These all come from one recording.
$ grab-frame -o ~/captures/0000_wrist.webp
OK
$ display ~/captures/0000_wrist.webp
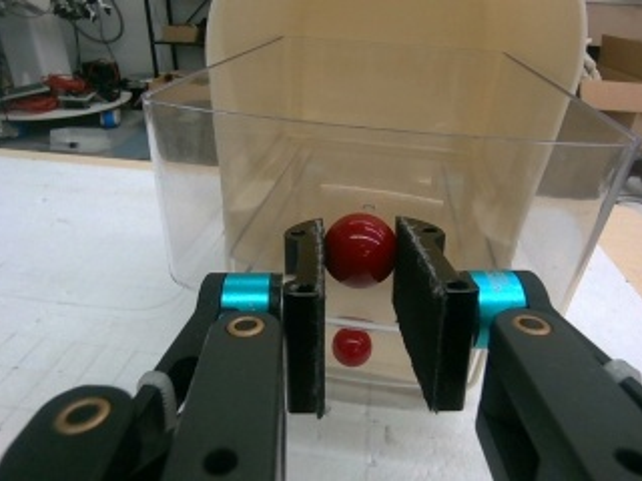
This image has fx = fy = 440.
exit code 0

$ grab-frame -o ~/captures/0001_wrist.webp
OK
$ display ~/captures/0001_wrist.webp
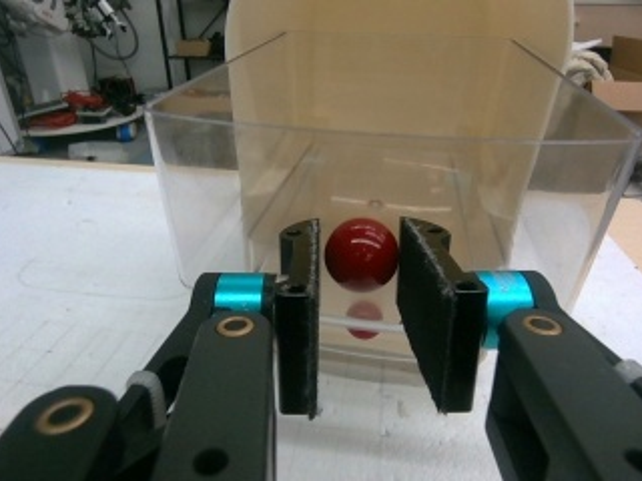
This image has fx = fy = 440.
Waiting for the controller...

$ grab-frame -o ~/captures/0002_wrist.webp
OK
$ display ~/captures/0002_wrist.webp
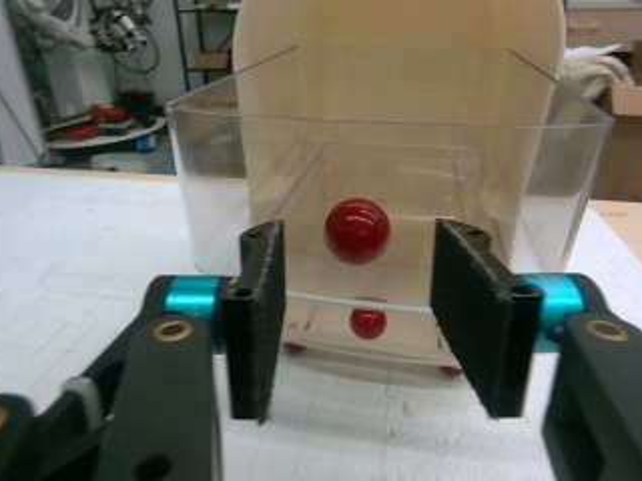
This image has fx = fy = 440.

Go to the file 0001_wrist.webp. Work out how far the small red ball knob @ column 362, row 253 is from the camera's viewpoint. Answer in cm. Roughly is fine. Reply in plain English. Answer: Seen from the camera, the small red ball knob @ column 362, row 253 lies at a depth of 11 centimetres.
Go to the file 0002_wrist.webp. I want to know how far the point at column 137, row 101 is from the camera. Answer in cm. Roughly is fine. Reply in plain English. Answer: The distance from the camera to the point at column 137, row 101 is 293 centimetres.
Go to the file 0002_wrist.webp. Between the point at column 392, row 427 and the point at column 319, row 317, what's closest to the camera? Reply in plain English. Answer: Of the point at column 392, row 427 and the point at column 319, row 317, nearest the camera position is the point at column 392, row 427.
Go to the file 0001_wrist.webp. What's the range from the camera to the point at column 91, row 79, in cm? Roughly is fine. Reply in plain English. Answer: The point at column 91, row 79 has a depth from the camera of 293 centimetres.
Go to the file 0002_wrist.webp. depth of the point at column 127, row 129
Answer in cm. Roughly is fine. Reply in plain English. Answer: The point at column 127, row 129 has a depth from the camera of 268 centimetres.
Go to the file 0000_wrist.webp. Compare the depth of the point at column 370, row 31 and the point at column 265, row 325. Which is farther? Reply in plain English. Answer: Given the point at column 370, row 31 and the point at column 265, row 325, the farther one from the lens is the point at column 370, row 31.
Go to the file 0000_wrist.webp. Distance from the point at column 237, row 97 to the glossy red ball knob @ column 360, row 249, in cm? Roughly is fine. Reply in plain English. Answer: The segment joining the glossy red ball knob @ column 360, row 249 and the point at column 237, row 97 has a length of 10 centimetres.
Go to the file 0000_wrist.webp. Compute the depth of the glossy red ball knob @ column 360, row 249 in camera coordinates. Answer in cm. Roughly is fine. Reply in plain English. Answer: The glossy red ball knob @ column 360, row 249 appears at a camera distance of 11 centimetres.
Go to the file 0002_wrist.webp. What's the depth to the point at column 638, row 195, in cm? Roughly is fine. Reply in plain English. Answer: Seen from the camera, the point at column 638, row 195 lies at a depth of 194 centimetres.
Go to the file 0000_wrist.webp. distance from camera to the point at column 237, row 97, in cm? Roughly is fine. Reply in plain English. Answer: In camera coordinates, the point at column 237, row 97 has a depth of 18 centimetres.
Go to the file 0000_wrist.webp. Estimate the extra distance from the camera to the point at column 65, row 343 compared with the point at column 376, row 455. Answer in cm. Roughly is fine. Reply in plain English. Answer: The depth of the point at column 65, row 343 exceeds that of the point at column 376, row 455 by 5 centimetres.
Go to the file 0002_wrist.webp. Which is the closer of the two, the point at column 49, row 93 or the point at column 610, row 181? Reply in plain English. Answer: Comparing the point at column 49, row 93 with the point at column 610, row 181, the nearer to the camera is the point at column 610, row 181.
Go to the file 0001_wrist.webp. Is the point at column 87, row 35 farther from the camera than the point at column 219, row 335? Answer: Yes
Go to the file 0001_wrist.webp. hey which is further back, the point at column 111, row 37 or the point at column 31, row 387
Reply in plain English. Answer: Of the two, the point at column 111, row 37 and the point at column 31, row 387, the farther is the point at column 111, row 37.
